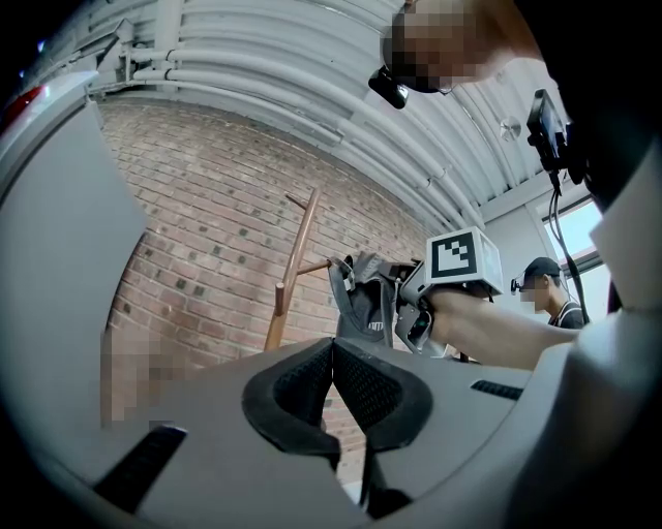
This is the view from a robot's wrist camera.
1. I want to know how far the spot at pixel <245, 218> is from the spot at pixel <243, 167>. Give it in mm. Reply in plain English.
The distance from the spot at pixel <245, 218> to the spot at pixel <243, 167> is 343 mm.
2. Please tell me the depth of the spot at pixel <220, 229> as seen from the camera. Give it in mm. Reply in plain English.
Along the camera's viewing axis, the spot at pixel <220, 229> is 581 mm out.
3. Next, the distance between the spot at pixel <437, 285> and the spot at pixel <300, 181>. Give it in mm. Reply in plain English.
The spot at pixel <300, 181> lies at a distance from the spot at pixel <437, 285> of about 935 mm.
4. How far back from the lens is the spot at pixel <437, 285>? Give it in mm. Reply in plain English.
The spot at pixel <437, 285> has a depth from the camera of 164 mm.
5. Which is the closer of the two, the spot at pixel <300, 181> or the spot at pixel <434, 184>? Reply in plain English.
When the spot at pixel <300, 181> and the spot at pixel <434, 184> are compared by distance to the camera, the closer is the spot at pixel <300, 181>.
